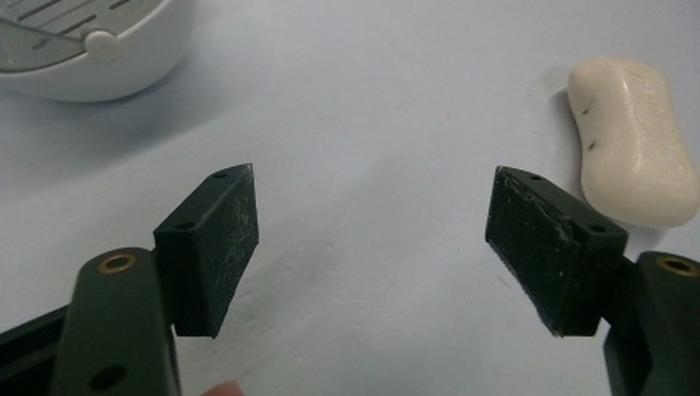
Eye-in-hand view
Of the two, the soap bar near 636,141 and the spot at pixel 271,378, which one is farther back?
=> That's the soap bar near 636,141.
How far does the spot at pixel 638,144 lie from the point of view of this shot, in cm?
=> It's roughly 16.0 cm from the lens.
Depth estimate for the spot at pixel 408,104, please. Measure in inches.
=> The spot at pixel 408,104 sits about 7.3 in away.
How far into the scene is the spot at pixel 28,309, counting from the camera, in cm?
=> That's 12.2 cm.
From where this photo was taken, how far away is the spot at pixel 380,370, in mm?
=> 132 mm from the camera.
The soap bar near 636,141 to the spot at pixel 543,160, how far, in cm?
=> Straight line: 3.9 cm.
